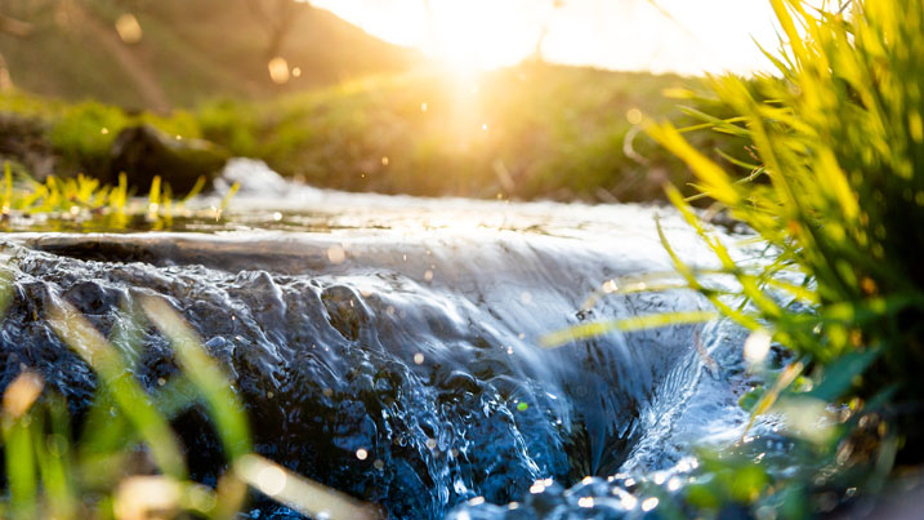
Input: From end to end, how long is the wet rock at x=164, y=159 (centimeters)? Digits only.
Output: 29
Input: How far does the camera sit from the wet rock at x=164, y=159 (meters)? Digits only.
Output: 2.14
